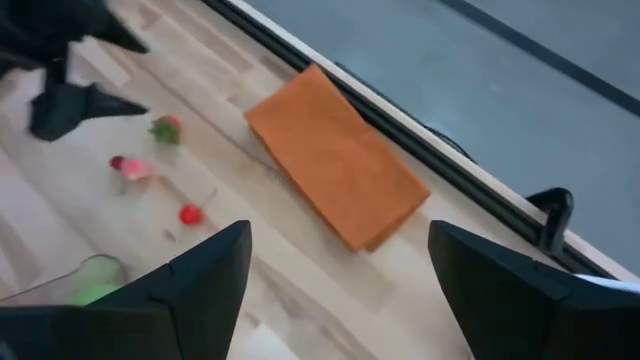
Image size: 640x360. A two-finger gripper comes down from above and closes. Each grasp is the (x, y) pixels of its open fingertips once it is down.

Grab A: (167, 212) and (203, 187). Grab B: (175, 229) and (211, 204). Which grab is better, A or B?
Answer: B

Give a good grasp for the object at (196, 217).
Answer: [[183, 232], [201, 199]]

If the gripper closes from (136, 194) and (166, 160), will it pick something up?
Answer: No

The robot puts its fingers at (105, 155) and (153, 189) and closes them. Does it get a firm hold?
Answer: Yes

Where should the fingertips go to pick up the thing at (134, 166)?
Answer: [[121, 182], [143, 153]]

